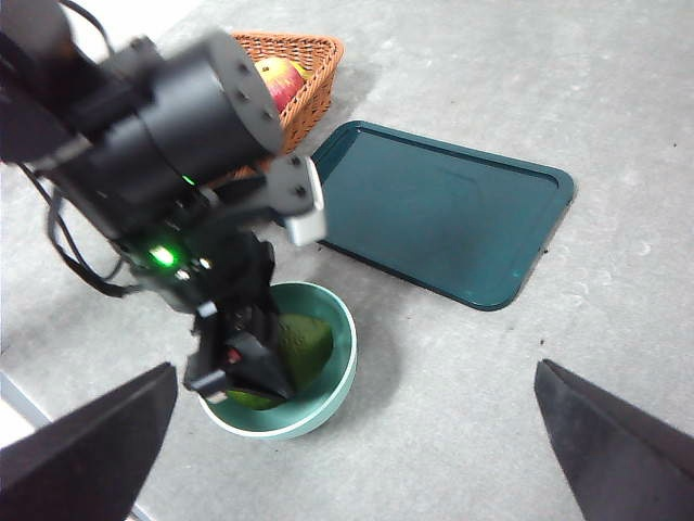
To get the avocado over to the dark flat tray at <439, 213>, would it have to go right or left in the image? Right
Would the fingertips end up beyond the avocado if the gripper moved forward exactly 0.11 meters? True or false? False
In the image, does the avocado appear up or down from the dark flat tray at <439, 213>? Down
